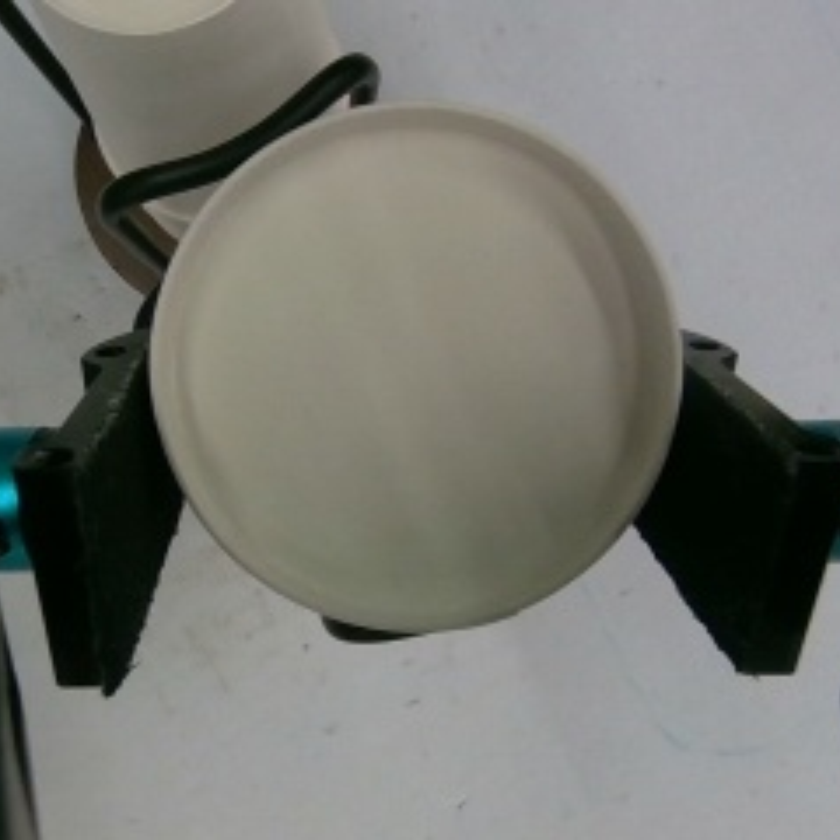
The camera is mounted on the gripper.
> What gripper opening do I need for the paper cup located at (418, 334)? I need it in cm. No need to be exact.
6 centimetres
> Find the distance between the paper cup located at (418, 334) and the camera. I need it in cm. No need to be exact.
9 centimetres
